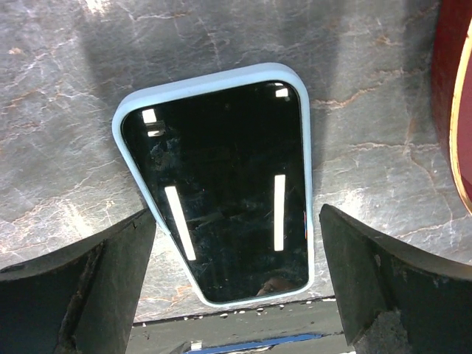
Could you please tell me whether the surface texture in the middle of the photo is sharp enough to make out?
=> Yes, it's reasonably clear
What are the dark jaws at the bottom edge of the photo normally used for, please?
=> They are normally used for gripping and holding objects.
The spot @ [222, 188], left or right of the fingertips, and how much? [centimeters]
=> 0.6 left
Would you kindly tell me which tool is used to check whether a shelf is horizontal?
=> A spirit level
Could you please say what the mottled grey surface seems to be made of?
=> Stone, or a stone-look material
